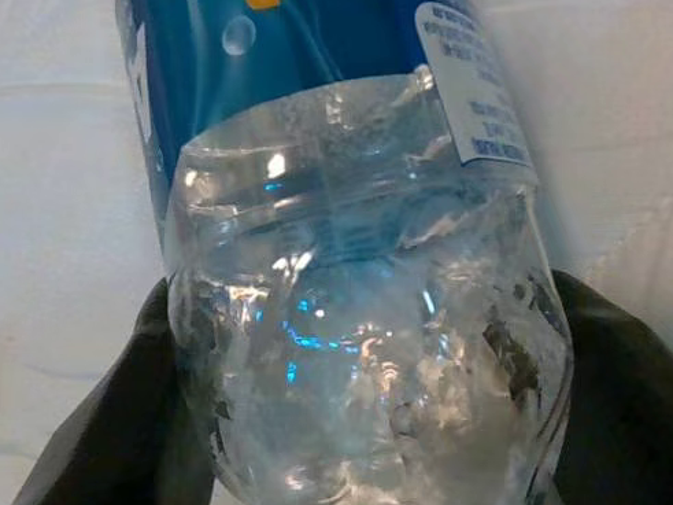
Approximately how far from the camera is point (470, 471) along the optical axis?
0.219 feet

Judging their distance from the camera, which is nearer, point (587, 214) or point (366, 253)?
point (366, 253)

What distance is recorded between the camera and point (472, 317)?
0.070 m

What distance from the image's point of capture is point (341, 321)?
6.9 centimetres

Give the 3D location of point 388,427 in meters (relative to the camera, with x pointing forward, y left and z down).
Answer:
(0.067, -0.006, 0.021)

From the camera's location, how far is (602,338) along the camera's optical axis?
2.74 inches

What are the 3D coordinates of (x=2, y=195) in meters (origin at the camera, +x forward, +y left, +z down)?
(0.141, 0.086, -0.014)

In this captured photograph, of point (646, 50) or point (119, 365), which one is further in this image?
point (646, 50)

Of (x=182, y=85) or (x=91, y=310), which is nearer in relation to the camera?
(x=182, y=85)

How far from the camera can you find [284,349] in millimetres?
69

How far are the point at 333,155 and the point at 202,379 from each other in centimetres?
3.4

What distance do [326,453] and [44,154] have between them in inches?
4.43

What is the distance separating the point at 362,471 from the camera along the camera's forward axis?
67 millimetres

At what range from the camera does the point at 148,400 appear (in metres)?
0.066

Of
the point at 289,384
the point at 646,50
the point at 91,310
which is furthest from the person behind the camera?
the point at 91,310

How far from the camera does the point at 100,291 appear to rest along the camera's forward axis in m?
0.120

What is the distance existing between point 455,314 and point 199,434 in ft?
0.124

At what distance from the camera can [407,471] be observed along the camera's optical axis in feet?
0.219

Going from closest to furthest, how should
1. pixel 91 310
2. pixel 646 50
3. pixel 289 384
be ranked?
pixel 289 384 → pixel 646 50 → pixel 91 310

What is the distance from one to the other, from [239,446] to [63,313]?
0.231 ft

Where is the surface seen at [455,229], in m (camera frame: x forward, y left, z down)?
(0.071, -0.015, -0.003)

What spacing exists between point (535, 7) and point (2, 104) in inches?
5.43

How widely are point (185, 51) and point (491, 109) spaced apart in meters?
0.043
